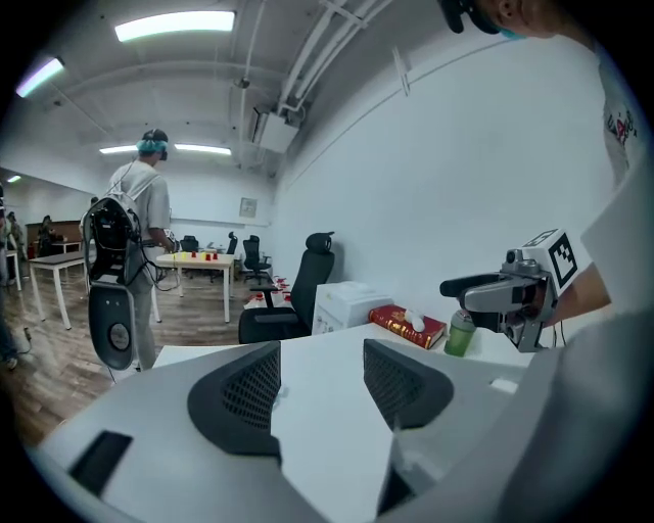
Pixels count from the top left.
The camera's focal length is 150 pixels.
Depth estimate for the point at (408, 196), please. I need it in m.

0.71 meters

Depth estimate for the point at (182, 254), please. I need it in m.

1.73 meters

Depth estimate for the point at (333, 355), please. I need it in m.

0.40 meters

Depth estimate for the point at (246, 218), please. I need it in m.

4.37 meters

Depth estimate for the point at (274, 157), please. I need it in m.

3.56 meters

